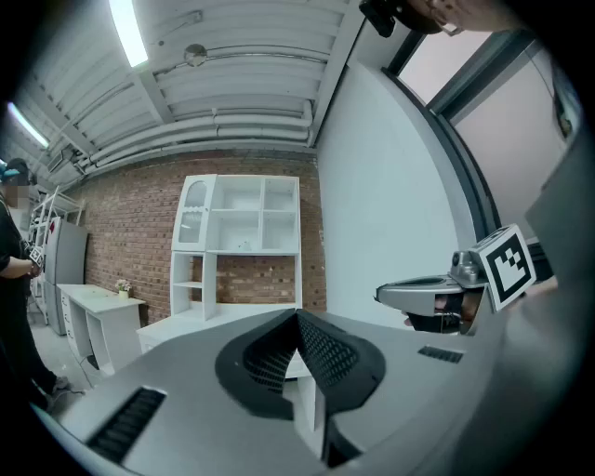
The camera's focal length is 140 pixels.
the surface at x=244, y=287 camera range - 1.18 m
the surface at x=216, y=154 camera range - 1.38 m
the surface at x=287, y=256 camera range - 1.31 m
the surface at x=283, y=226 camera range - 1.26 m
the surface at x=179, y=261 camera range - 0.91 m
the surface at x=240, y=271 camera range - 1.20 m
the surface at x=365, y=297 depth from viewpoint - 0.75 m
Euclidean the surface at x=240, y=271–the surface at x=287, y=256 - 0.46 m
